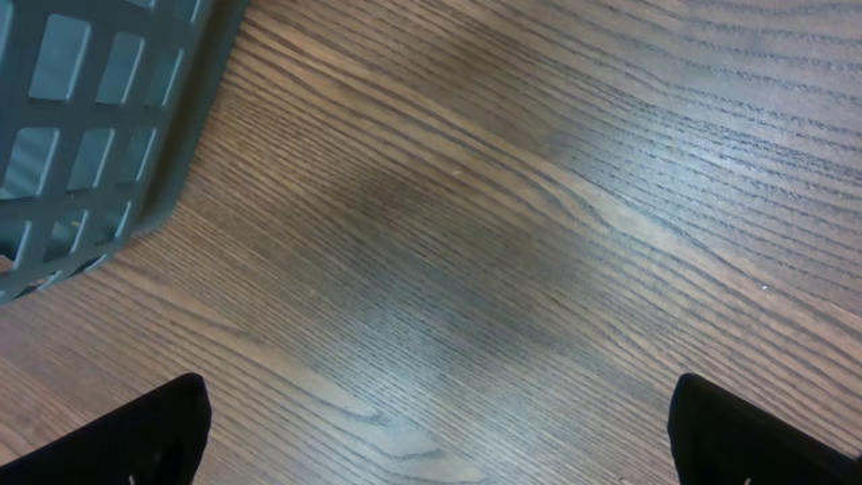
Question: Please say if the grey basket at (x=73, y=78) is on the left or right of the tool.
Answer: left

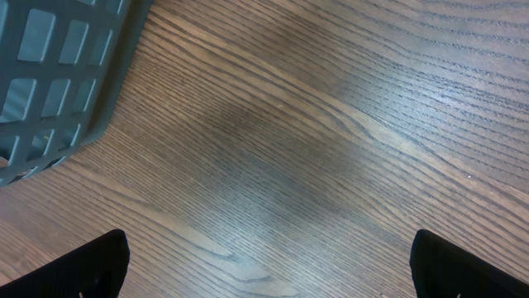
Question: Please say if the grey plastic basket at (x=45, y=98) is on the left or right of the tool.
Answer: left

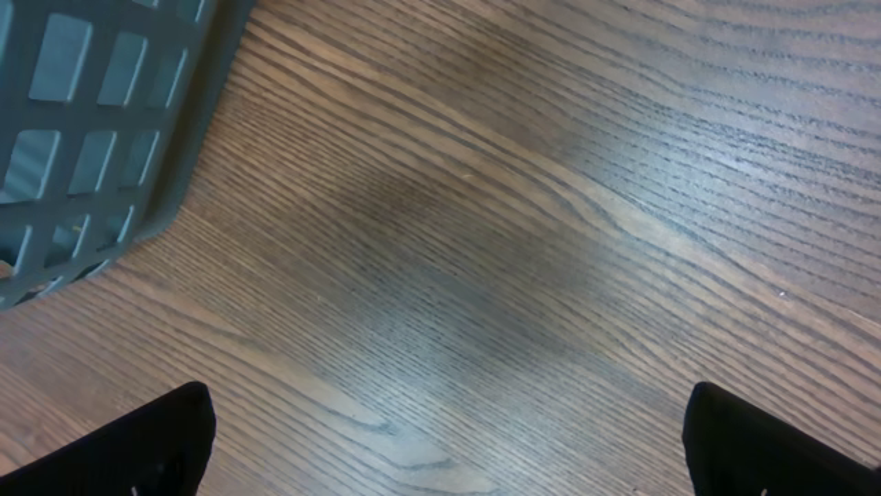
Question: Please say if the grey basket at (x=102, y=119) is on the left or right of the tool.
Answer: left

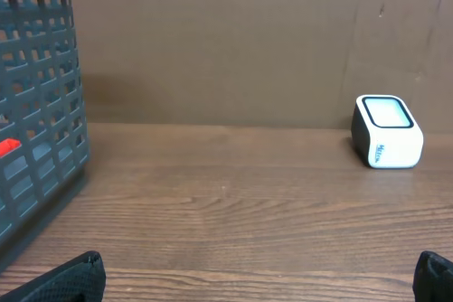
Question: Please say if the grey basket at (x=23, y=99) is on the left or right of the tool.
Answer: left

